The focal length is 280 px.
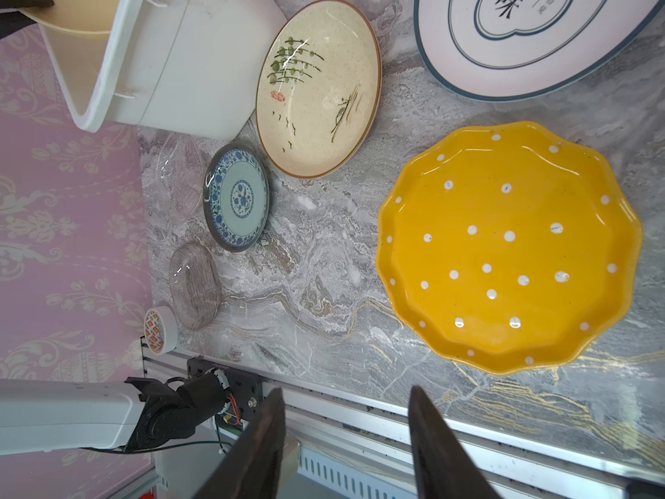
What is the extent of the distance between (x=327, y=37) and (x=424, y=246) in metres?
0.25

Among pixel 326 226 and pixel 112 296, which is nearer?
pixel 326 226

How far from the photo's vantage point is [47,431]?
306mm

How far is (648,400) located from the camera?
198 mm

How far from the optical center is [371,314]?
32.6cm

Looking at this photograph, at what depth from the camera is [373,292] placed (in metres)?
0.32

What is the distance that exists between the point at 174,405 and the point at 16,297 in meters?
0.39

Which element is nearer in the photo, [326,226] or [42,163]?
[326,226]

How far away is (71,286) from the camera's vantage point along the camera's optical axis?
1.943ft

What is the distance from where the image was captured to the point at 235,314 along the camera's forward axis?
0.47 m

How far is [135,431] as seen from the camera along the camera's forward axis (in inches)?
14.43

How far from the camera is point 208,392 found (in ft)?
1.48

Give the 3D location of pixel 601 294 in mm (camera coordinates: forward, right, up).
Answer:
(199, 200, -31)

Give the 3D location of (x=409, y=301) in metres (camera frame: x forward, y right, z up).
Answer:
(0.285, 0.080, -0.050)

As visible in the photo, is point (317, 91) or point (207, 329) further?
point (207, 329)

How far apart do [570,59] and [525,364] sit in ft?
0.73

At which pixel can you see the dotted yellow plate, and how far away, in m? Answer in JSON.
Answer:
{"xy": [505, 245], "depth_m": 0.235}

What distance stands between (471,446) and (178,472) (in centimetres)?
63.8
